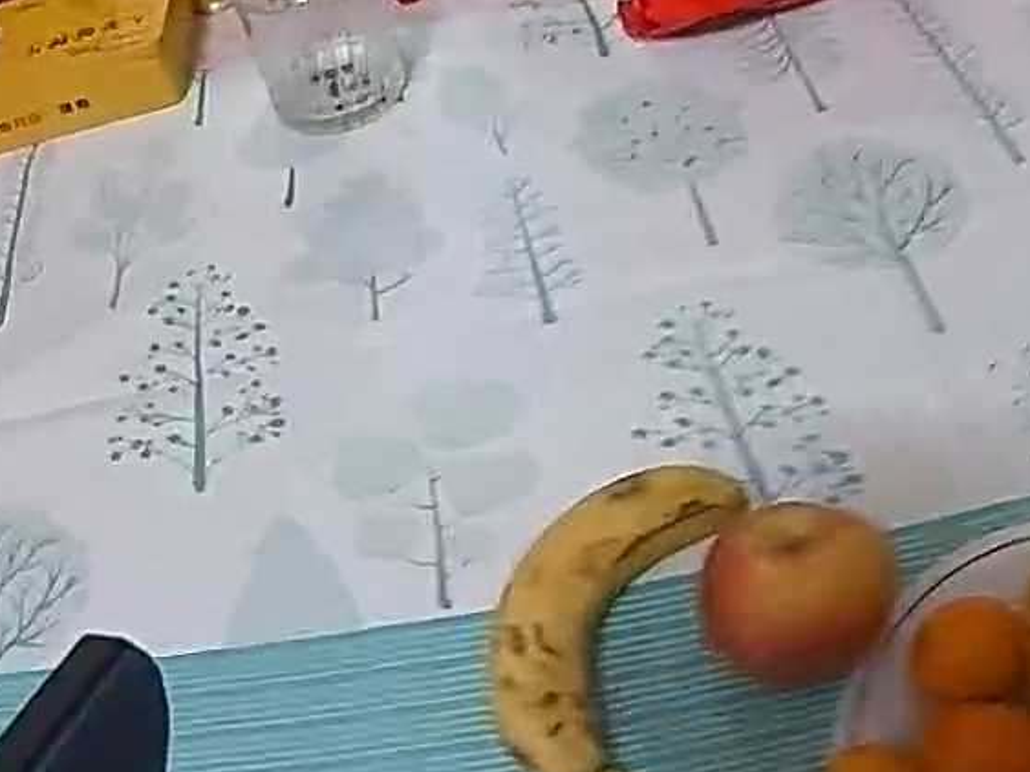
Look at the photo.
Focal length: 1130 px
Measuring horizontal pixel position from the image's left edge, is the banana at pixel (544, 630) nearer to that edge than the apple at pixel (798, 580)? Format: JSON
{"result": "yes"}
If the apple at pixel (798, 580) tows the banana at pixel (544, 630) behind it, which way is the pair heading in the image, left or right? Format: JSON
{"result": "right"}
